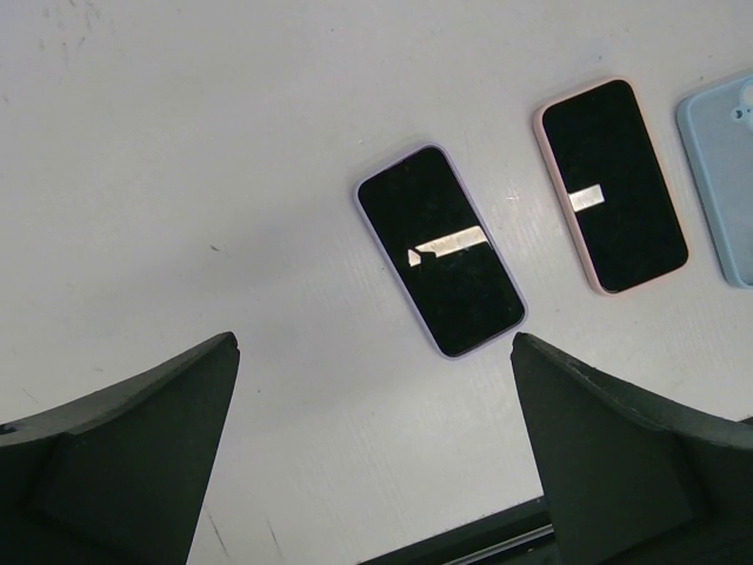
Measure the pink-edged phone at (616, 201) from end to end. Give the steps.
Actual span ≈ 14.5 cm
Edge pixels: (577, 92), (645, 281)
Span in pixels = √((645 - 577)² + (281 - 92)²) = 201 px
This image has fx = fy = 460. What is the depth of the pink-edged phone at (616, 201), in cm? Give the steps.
Distance from the camera = focal length × actual span / span in pixels = 460 × 14.5 / 201 = 33.2 cm
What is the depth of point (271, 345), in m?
0.350
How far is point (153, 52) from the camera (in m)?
0.330
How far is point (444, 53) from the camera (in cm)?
33.1
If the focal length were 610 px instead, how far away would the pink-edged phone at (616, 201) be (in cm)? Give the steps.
Distance from the camera = focal length × actual span / span in pixels = 610 × 14.5 / 201 = 44.0 cm
